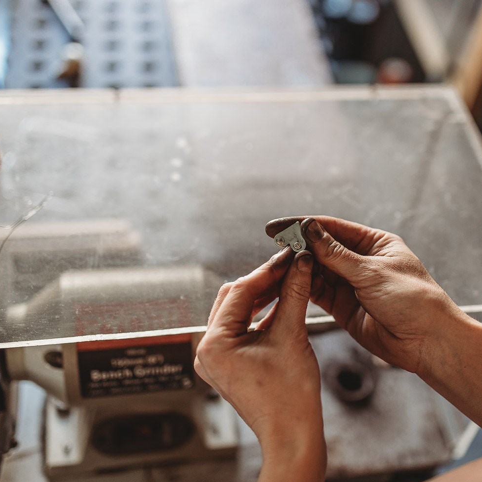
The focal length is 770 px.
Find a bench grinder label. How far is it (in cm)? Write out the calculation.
Position in the image: (134, 365)
Endpoints: (80, 371), (190, 361)
Apparent size = √((190 − 80)² + (371 − 361)²) = 110 px
Real size ≈ 10.5 cm
Distance = focal length × real size / apparent size = 770 × 10.5 / 110 = 73.5 cm
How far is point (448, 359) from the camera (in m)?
0.687
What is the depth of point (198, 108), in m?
0.893
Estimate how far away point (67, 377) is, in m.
0.728
